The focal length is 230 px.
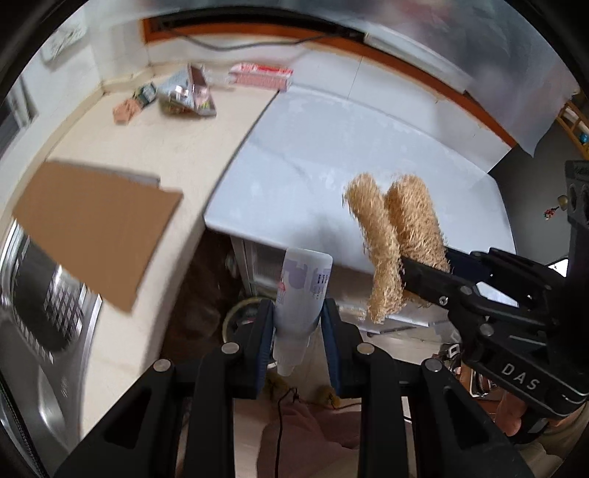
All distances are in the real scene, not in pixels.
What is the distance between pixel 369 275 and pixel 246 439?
94.7cm

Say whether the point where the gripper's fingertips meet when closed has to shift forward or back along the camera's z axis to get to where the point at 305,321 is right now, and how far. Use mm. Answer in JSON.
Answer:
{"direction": "back", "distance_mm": 25}

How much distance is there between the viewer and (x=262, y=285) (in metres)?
0.57

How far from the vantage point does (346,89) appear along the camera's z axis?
39.3 centimetres

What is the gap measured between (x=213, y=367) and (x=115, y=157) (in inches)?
15.90

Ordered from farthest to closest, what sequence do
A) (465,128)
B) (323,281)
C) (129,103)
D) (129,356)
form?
(465,128)
(129,103)
(129,356)
(323,281)

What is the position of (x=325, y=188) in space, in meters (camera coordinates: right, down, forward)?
(0.044, -0.084, 0.301)

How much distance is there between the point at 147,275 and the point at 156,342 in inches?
3.14

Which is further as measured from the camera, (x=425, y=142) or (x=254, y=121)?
(x=425, y=142)

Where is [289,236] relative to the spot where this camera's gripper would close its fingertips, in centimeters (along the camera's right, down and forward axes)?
(-0.4, -5.0, 13.4)

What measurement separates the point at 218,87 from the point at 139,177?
0.28 meters

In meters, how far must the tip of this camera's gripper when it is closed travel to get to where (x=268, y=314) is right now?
0.03

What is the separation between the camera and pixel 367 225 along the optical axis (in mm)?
117

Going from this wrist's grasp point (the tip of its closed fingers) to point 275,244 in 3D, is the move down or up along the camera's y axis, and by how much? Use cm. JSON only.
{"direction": "up", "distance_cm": 4.0}

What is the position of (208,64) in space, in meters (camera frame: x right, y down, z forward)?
(-0.206, -0.445, 0.377)

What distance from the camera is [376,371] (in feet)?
0.20

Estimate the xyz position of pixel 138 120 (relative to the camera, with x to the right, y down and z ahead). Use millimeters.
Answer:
(-310, -258, 317)

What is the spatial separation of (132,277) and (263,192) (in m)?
0.19

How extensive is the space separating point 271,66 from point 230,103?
14.4 centimetres

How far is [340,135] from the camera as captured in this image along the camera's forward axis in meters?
0.35

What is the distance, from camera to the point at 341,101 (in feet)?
1.34

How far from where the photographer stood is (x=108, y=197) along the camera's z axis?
23.8 cm

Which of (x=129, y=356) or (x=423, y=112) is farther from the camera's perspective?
(x=423, y=112)

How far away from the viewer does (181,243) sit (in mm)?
239

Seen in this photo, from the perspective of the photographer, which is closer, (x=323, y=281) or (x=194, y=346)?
(x=323, y=281)

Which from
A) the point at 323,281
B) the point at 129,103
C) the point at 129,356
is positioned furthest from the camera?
the point at 129,103

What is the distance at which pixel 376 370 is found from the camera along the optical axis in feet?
0.20
